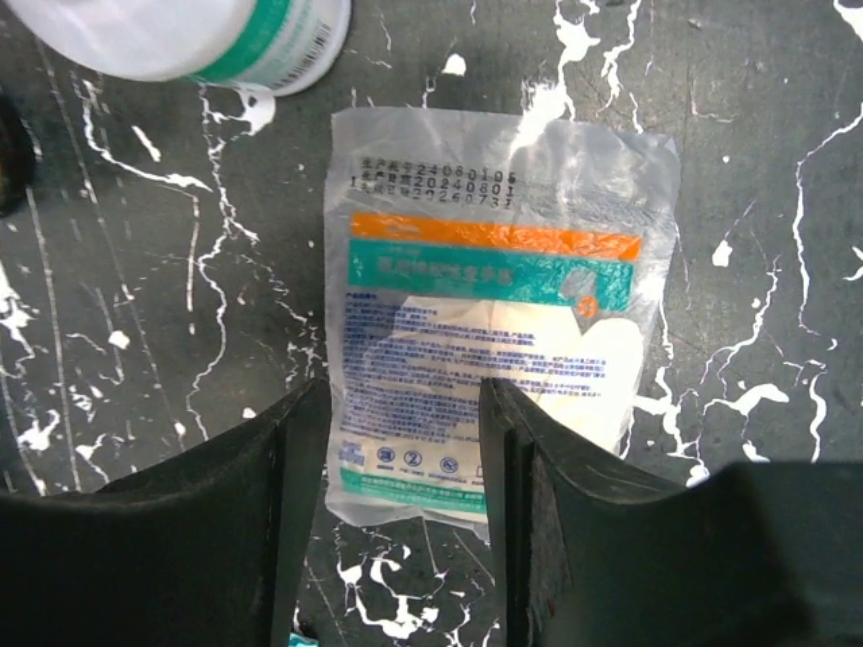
* **the brown bottle left-right offset (cm; use signs: + is right):** -11
* **measured depth of the brown bottle (cm):** 15
